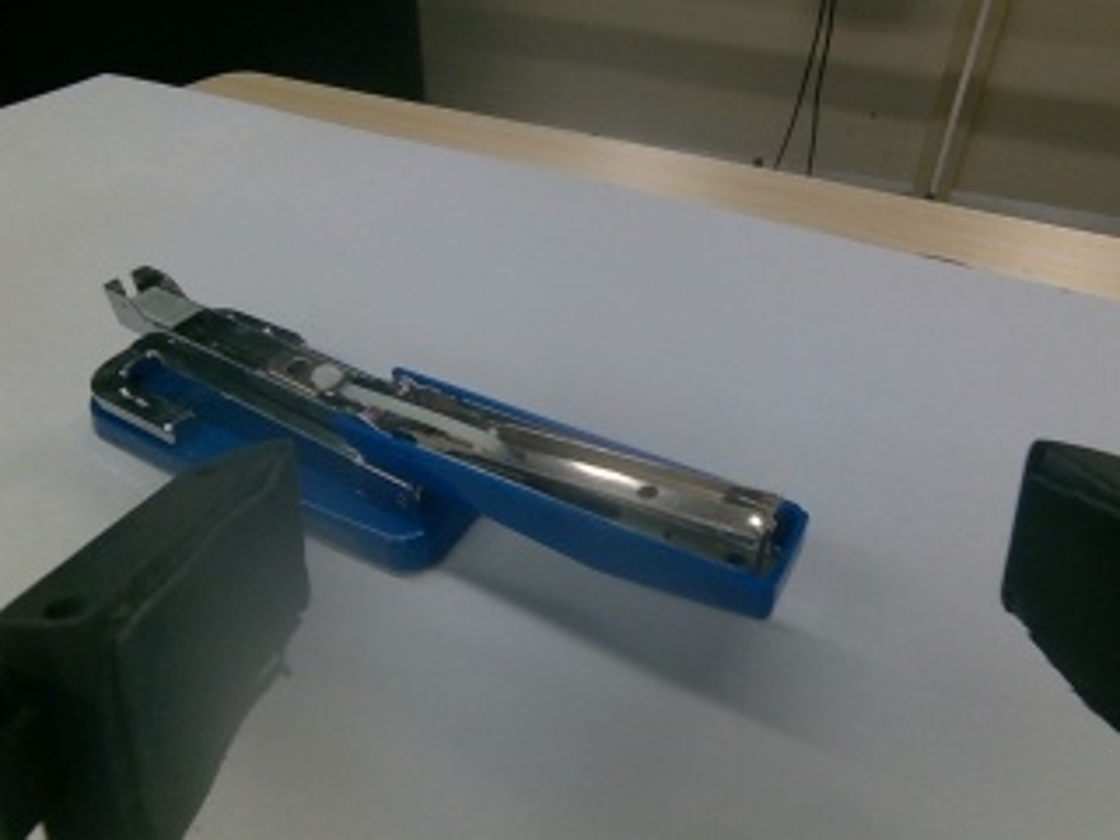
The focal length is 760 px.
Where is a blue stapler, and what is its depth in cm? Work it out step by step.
Location: (421, 456)
Edge pixels: (398, 567), (462, 390)
Apparent size = √((462 − 398)² + (567 − 390)²) = 188 px
Actual size ≈ 4.7 cm
Distance from the camera = focal length × actual size / apparent size = 760 × 4.7 / 188 = 19.0 cm
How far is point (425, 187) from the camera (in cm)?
36.6
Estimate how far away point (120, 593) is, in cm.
6.0
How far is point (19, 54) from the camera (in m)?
0.756
